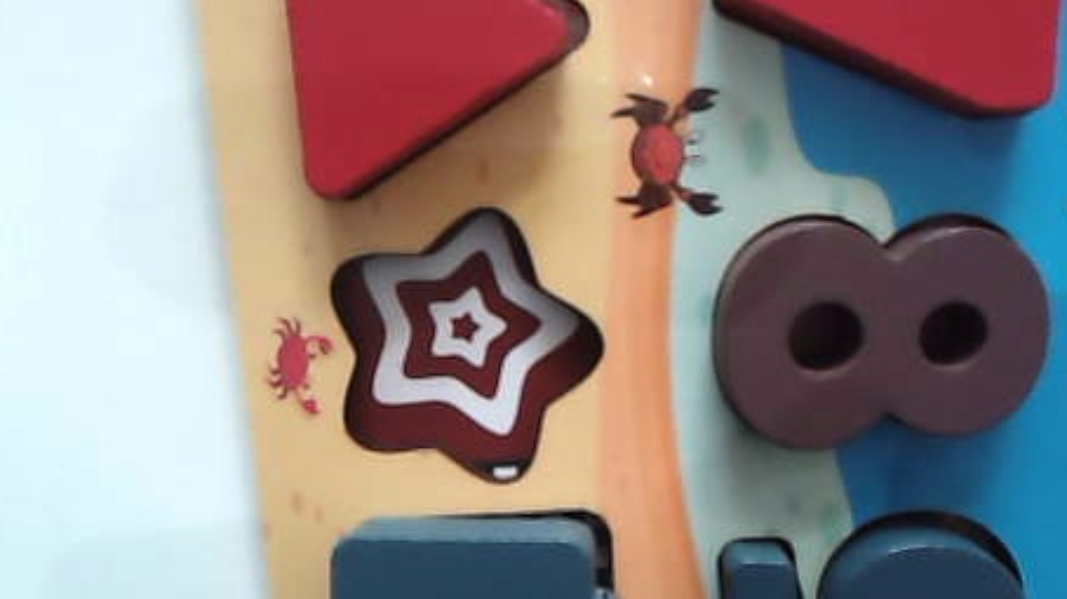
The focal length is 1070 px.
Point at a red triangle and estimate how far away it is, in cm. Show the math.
Location: (414, 31)
Endpoints: (292, 43), (582, 11)
Span in the image = sqrt((582 - 292)^2 + (43 - 11)^2) = 292 px
Physical span: about 3.5 cm
Distance = focal length * physical span / span in the image = 1070 * 3.5 / 292 = 12.8 cm
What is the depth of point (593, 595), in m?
0.111
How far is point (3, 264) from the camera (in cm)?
13.7
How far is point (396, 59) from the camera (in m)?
0.123
